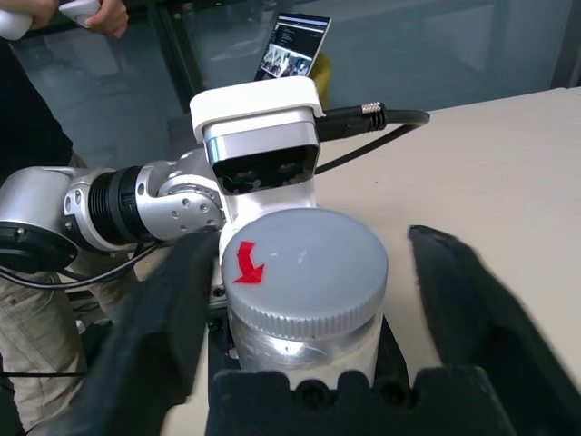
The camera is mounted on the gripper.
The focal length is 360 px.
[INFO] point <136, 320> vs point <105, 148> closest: point <136, 320>
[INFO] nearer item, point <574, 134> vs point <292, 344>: point <292, 344>
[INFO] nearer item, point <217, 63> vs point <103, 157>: point <217, 63>
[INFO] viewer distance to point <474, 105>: 72.4 cm
